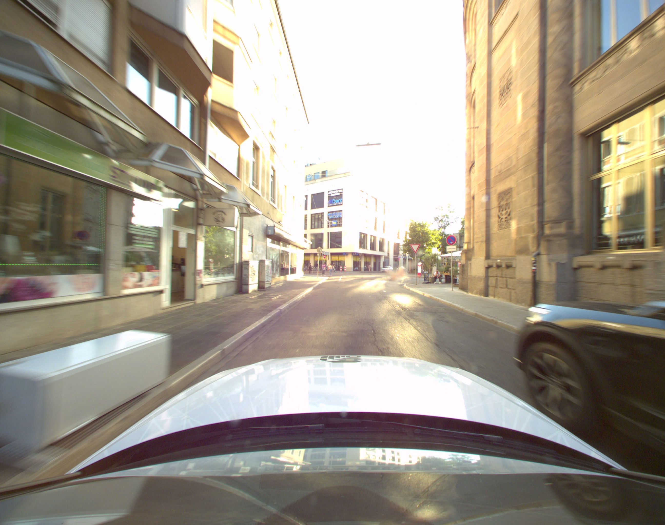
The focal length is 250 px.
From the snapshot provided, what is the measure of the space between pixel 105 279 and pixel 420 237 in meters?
44.3

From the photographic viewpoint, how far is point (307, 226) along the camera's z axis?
2195 inches

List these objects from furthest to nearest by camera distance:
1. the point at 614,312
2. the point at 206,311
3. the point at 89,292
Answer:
1. the point at 206,311
2. the point at 89,292
3. the point at 614,312

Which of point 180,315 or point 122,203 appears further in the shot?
point 180,315

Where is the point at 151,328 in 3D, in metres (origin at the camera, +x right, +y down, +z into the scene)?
(-3.82, 1.37, 5.11)

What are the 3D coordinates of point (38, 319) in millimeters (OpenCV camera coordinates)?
(-4721, 910, 3928)

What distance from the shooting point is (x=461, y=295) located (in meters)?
11.5

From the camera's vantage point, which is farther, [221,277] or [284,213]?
[284,213]

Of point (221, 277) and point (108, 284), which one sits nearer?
point (108, 284)

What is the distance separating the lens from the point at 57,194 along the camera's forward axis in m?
5.86

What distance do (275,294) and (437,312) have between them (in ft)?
22.5

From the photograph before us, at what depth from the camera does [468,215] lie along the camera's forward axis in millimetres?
15251

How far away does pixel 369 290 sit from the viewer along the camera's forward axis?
1384cm

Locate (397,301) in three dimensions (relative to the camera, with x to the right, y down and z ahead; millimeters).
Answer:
(2437, 1615, 10081)

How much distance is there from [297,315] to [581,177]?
9500 millimetres

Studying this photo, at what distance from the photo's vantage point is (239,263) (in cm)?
1132

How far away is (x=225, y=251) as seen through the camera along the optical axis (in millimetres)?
11163

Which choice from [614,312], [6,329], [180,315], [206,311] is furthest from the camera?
[206,311]

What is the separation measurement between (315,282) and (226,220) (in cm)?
1196

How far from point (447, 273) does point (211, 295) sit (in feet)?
68.7

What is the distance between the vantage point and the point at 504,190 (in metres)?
10.3

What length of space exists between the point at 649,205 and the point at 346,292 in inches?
408

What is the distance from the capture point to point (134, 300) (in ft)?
18.8
